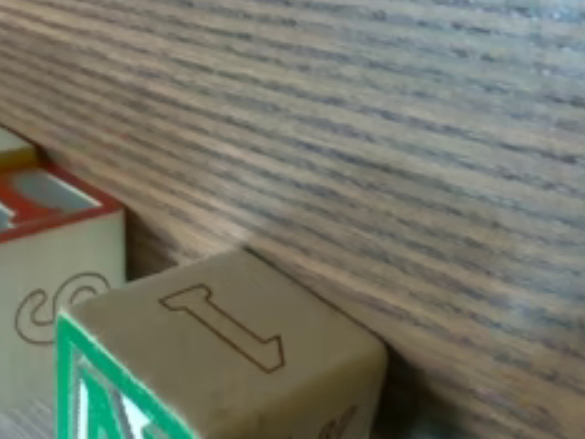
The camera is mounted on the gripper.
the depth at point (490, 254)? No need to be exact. 87mm
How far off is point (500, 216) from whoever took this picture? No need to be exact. 85mm
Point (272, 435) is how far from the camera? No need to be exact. 91mm
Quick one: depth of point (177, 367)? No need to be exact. 93mm
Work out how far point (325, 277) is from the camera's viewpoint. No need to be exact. 106mm
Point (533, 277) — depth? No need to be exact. 84mm
